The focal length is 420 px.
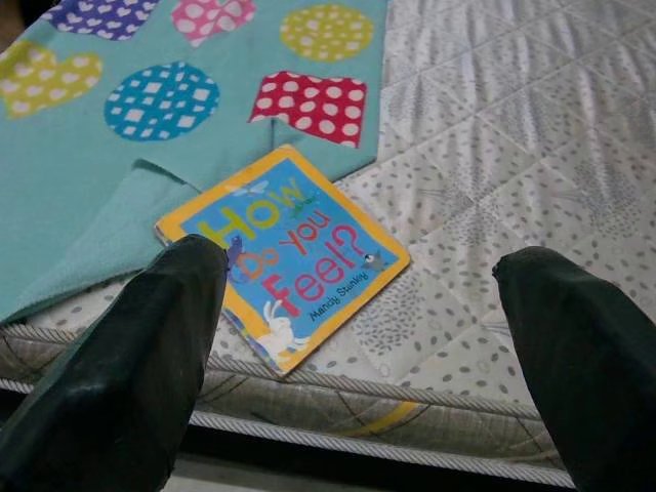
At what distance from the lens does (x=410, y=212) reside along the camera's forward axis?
0.42m

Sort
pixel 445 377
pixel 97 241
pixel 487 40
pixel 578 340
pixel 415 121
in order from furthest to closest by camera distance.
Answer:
1. pixel 487 40
2. pixel 415 121
3. pixel 97 241
4. pixel 445 377
5. pixel 578 340

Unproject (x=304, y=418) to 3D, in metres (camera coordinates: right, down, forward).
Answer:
(-0.019, 0.144, 0.345)

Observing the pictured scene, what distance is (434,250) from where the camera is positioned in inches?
15.83

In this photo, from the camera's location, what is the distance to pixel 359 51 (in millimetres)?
550

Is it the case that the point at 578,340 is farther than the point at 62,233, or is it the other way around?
the point at 62,233

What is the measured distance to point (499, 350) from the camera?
0.35m

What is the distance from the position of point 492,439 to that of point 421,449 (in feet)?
0.20

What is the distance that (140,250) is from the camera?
1.238 feet

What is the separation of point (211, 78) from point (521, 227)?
0.40 metres

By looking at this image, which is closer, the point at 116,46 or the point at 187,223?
the point at 187,223

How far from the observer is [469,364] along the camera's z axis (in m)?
0.35

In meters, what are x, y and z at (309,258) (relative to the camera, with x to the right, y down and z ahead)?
(-0.017, 0.014, 0.380)

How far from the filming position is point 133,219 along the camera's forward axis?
39.4 centimetres

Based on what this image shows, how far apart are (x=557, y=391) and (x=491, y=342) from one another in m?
0.30

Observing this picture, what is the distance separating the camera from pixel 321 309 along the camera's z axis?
357 mm

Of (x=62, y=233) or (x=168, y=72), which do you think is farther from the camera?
(x=168, y=72)

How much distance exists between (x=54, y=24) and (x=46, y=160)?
0.24 meters

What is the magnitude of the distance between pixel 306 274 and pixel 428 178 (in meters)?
0.18

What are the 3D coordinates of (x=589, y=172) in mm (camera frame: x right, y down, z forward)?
(288, -78, 457)

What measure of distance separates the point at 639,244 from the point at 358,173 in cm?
28.6

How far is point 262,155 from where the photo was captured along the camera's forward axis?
438 millimetres

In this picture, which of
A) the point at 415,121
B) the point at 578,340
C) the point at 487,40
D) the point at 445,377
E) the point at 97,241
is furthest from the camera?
the point at 487,40
